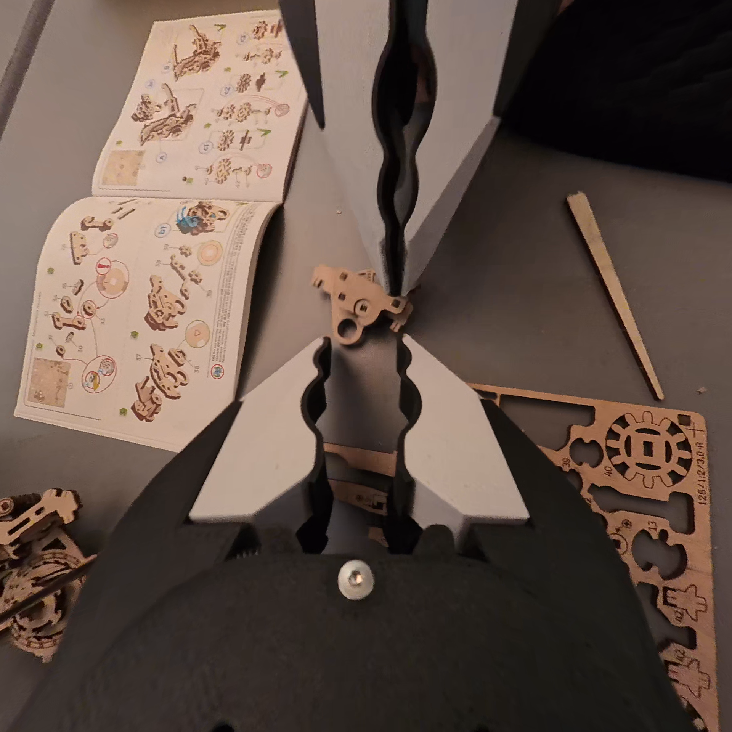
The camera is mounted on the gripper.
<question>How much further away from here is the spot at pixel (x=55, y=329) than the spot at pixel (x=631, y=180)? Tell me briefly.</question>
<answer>The spot at pixel (x=55, y=329) is farther by 3 centimetres.</answer>
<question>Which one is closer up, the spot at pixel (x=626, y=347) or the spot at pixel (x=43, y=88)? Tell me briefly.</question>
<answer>That's the spot at pixel (x=626, y=347).</answer>
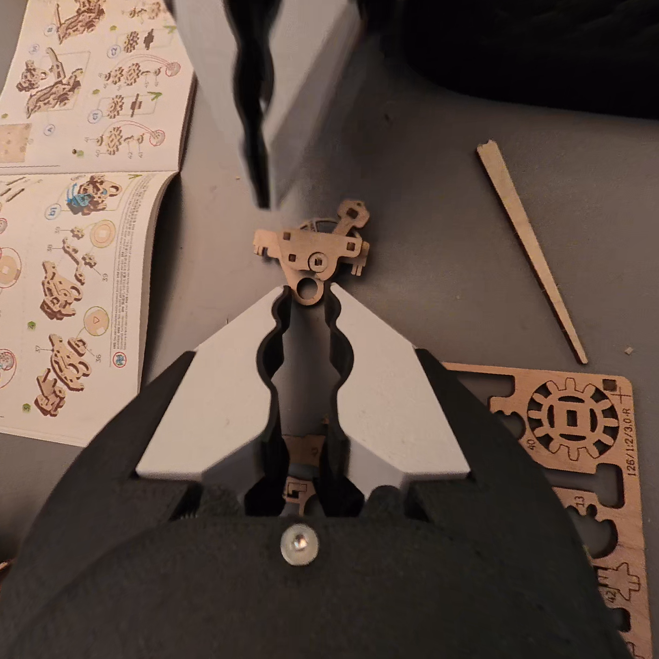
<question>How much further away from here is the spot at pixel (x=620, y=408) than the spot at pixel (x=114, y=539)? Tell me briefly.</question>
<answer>The spot at pixel (x=620, y=408) is farther by 8 centimetres.</answer>
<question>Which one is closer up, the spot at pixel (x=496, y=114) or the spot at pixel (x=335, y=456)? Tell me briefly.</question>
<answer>That's the spot at pixel (x=335, y=456).</answer>
